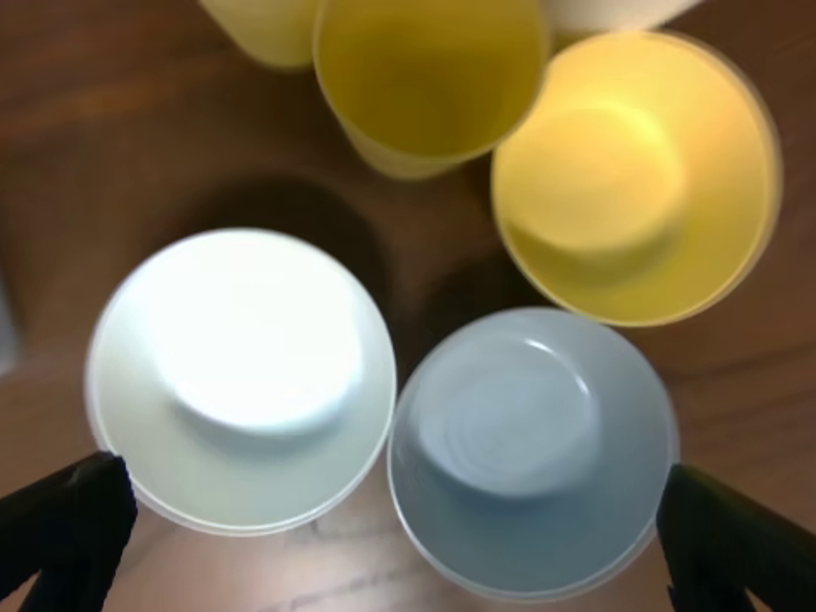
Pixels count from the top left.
Prompt: Assuming camera axes x right, y down, z forward, what's the position vector of the smaller yellow cup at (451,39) with respect to the gripper fingertips, in cm?
Response: (2.3, -12.9, 10.0)

